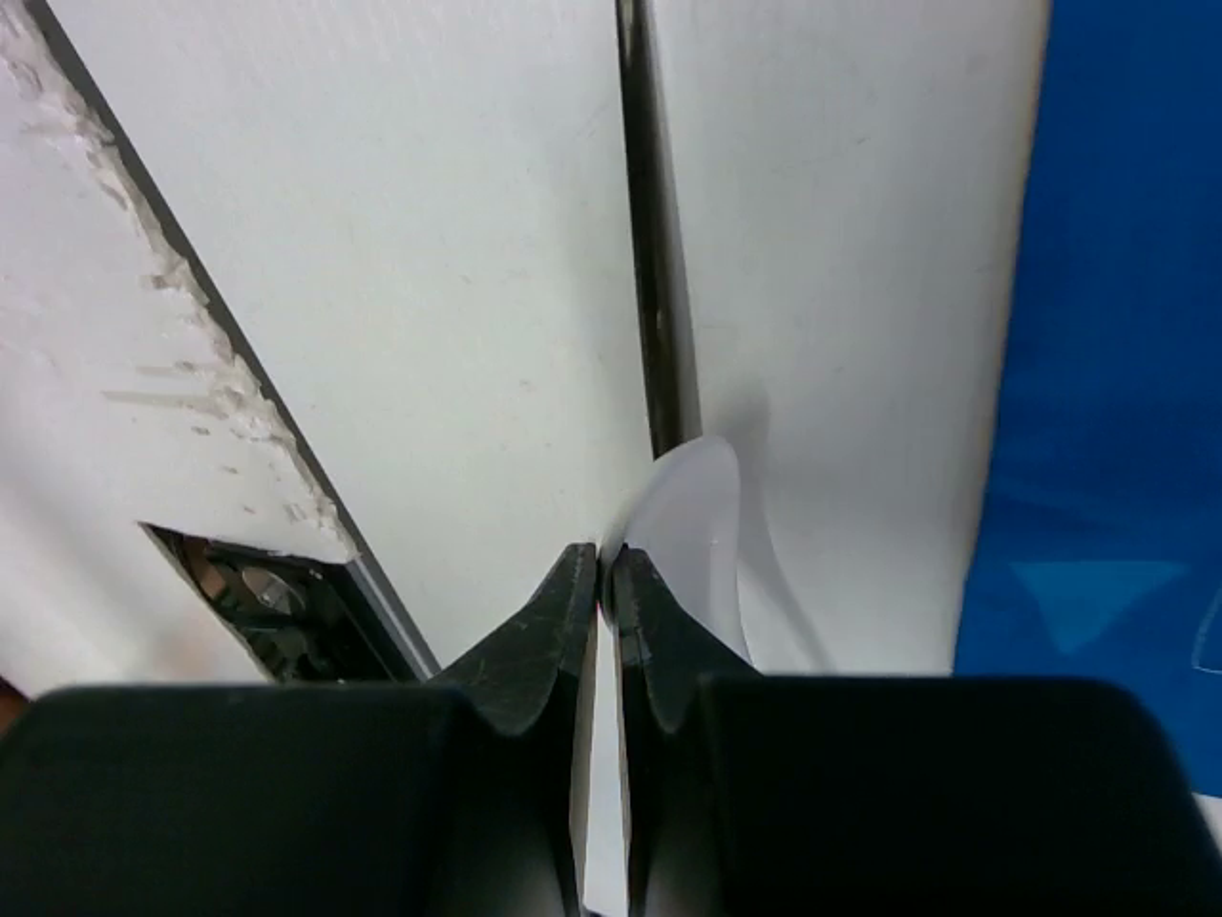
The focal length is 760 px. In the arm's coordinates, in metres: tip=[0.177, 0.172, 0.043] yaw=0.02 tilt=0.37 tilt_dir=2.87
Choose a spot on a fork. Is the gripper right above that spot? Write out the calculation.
Fork: pixel (659, 289)
Where the gripper would land: (650, 465)
Error right in the image ≈ -0.002 m
Error up in the image ≈ 0.039 m
Image right, in the arm's axes = (cos(yaw), sin(yaw)) = (cos(0.02), sin(0.02)) = (1.000, 0.020)
Image up, in the arm's axes = (-sin(yaw), cos(yaw)) = (-0.020, 1.000)
Move = error right × image right + error up × image up = -0.002 × (1.000, 0.020) + 0.039 × (-0.020, 1.000) = (-0.003, 0.039) m
Goal = tip + move = (0.177, 0.172) + (-0.003, 0.039) = (0.174, 0.211) m
Length of the move = √((-0.003)² + 0.039²) = 0.039 m
Lined up (within 0.02 m)? 0.039 ≥ 0.02, so no
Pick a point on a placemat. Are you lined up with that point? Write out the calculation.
Placemat: pixel (1119, 289)
Where the gripper would land: (650, 465)
Error right in the image ≈ 0.074 m
Error up in the image ≈ 0.055 m
Image right, in the arm's axes = (cos(yaw), sin(yaw)) = (cos(0.02), sin(0.02)) = (1.000, 0.020)
Image up, in the arm's axes = (-sin(yaw), cos(yaw)) = (-0.020, 1.000)
Move = error right × image right + error up × image up = 0.074 × (1.000, 0.020) + 0.055 × (-0.020, 1.000) = (0.073, 0.056) m
Goal = tip + move = (0.177, 0.172) + (0.073, 0.056) = (0.250, 0.228) m
Length of the move = √(0.073² + 0.056²) = 0.092 m
Lined up (within 0.02 m)? 0.092 ≥ 0.02, so no
